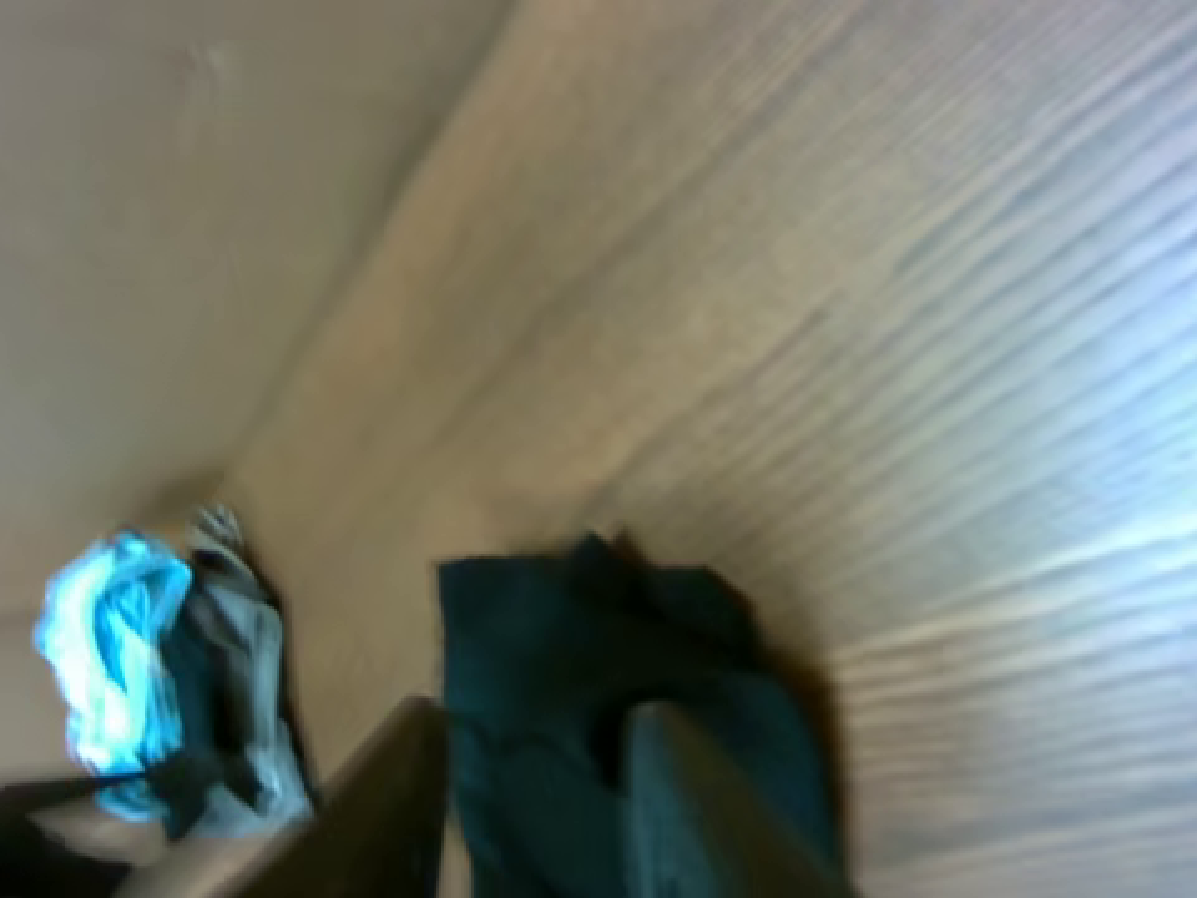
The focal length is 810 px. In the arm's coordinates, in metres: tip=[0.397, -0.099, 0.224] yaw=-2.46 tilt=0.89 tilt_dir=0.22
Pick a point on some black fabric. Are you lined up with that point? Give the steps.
Black fabric: pixel (589, 634)
Spot straight below the gripper: (1093, 521)
Offset right in the image ≈ -0.209 m
Offset up in the image ≈ -0.083 m
Image right, in the arm's axes = (cos(yaw), sin(yaw)) = (cos(-2.46), sin(-2.46)) = (-0.777, -0.630)
Image up, in the arm's axes = (-sin(yaw), cos(yaw)) = (0.630, -0.777)
Move = offset right × image right + offset up × image up = -0.209 × (-0.777, -0.630) + (-0.083) × (0.630, -0.777) = (0.110, 0.196) m
Target = tip + move = (0.397, -0.099) + (0.110, 0.196) = (0.507, 0.097) m
Distance to move = √(0.110² + 0.196²) = 0.225 m
Lined up (within 0.02 m)? 0.225 ≥ 0.02, so no
